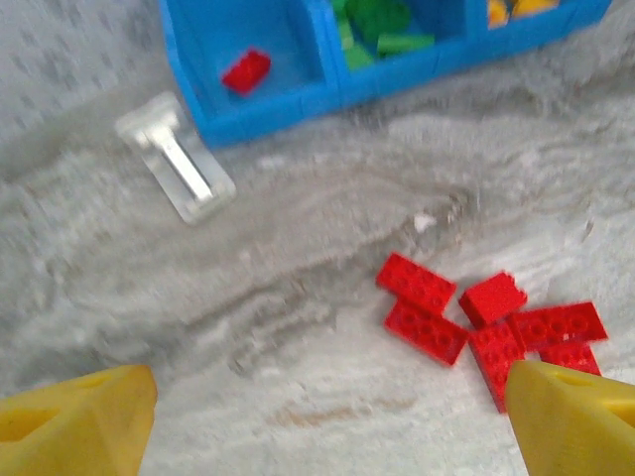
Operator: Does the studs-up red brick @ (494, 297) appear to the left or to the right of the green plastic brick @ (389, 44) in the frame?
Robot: right
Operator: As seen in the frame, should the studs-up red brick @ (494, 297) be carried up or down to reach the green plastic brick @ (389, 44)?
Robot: up
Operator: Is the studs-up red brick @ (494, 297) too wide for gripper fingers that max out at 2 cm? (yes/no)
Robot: yes
